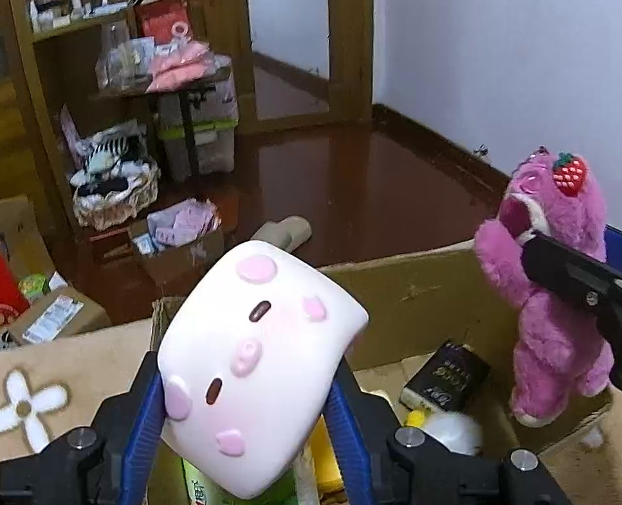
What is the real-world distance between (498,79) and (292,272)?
1543mm

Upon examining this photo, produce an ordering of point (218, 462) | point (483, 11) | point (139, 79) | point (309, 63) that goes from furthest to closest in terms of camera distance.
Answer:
point (309, 63) → point (483, 11) → point (139, 79) → point (218, 462)

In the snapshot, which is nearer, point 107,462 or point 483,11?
point 107,462

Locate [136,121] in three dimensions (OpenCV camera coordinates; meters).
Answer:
(-0.599, -0.467, 1.244)

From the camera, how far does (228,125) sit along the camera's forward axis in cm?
138.7

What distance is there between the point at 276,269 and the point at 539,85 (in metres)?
1.44

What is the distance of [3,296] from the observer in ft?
2.24

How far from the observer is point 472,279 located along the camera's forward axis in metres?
0.27

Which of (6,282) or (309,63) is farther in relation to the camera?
(309,63)

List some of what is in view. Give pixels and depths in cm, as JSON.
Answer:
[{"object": "bear", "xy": [553, 304], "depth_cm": 13.7}, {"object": "white marshmallow plush", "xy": [260, 368], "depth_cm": 10.1}, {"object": "dark small box", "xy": [444, 374], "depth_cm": 27.4}, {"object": "cardboard box", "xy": [411, 291], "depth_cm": 26.6}]

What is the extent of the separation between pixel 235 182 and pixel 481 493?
1511 millimetres

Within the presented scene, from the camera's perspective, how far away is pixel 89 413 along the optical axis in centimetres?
25.7

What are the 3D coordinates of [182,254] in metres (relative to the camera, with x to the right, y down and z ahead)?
(-0.338, 0.005, 1.010)

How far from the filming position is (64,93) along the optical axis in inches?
40.76

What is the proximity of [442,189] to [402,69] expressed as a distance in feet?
2.28

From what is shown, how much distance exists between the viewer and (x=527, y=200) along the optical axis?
144mm

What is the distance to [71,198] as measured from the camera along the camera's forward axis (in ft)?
3.47

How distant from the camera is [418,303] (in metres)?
0.28
